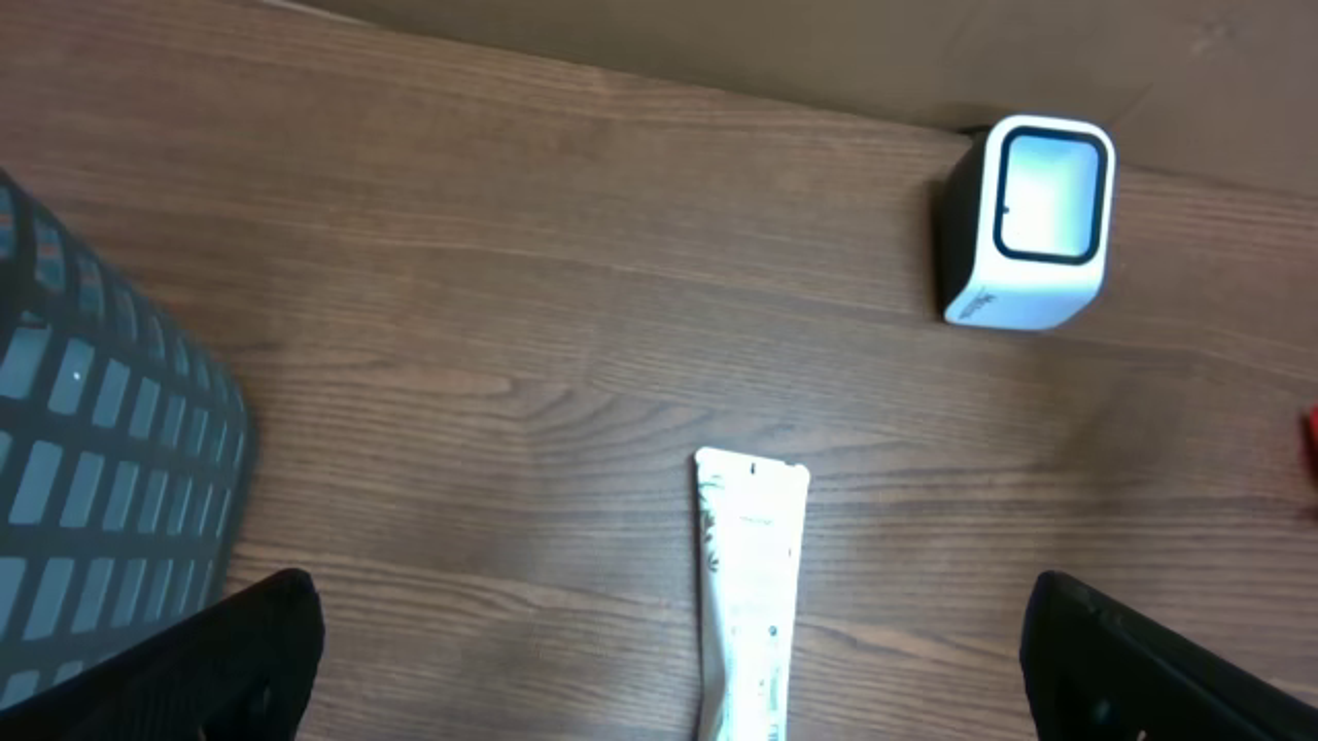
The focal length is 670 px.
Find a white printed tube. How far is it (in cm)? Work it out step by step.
Location: (752, 486)
Edges: (703, 593), (795, 593)
Size in the image = 795 − 703 = 92 px
Actual size ≈ 5.5 cm
Distance = focal length × actual size ÷ size in the image = 670 × 5.5 ÷ 92 = 40.1 cm
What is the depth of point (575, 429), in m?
0.430
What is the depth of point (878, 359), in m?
0.466
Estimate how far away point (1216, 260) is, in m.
0.521
